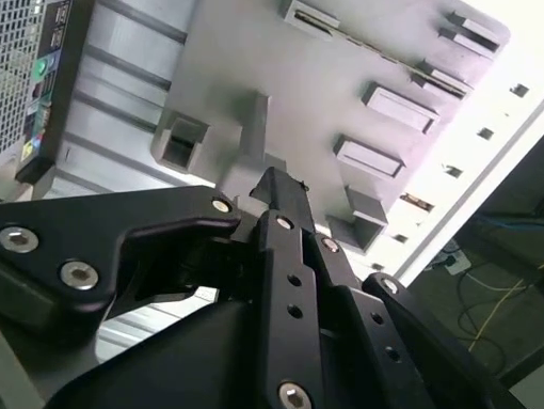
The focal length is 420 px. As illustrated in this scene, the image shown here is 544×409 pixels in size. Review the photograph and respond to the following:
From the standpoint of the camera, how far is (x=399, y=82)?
33.1 cm

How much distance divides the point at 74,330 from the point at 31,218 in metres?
0.024

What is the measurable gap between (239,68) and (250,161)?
0.130 m

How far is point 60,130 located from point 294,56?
0.646 feet

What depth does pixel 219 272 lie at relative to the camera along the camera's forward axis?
0.116m

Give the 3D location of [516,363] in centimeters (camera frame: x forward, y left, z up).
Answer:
(175.5, -100.5, -65.4)

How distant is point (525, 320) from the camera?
161.8 centimetres

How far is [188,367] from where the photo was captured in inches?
2.74

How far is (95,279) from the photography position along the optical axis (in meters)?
0.072

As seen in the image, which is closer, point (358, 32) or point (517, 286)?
point (358, 32)

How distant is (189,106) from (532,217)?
4.184 ft

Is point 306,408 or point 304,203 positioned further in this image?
point 304,203

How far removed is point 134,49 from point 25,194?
14.0 centimetres

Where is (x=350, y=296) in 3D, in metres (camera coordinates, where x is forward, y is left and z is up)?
(0.102, -0.019, -0.022)

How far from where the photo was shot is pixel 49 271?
0.069 meters

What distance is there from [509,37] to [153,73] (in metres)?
0.267

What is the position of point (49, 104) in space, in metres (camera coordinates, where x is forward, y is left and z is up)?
(0.319, 0.172, 0.078)

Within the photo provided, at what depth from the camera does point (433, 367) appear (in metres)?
0.104

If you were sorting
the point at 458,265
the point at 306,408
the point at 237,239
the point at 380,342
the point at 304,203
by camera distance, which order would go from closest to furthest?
the point at 306,408, the point at 380,342, the point at 237,239, the point at 304,203, the point at 458,265

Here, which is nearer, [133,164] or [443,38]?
[443,38]

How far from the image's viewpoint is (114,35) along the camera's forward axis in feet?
1.042

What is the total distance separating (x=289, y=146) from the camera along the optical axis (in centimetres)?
35.7

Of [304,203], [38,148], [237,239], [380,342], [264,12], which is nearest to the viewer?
[380,342]
